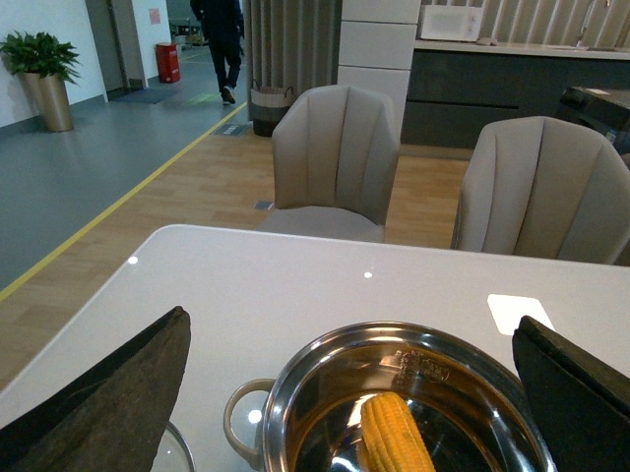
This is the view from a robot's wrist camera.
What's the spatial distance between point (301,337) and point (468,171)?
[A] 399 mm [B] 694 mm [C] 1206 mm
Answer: B
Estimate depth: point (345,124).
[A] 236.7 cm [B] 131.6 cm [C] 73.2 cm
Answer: B
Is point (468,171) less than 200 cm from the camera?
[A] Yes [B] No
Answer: A
